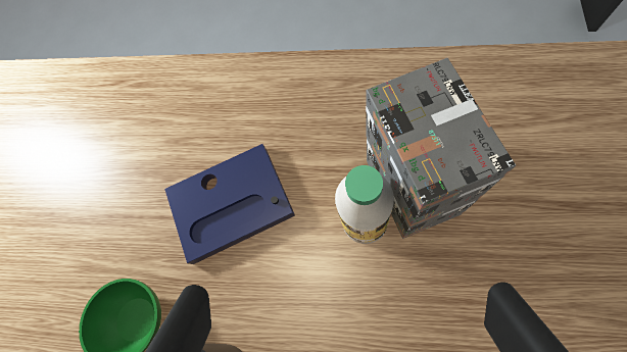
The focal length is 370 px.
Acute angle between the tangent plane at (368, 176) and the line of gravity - 90°
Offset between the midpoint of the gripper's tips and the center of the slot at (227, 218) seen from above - 18.0 cm
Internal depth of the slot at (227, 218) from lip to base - 0.7 cm
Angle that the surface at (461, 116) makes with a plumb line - 90°
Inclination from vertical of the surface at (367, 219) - 24°
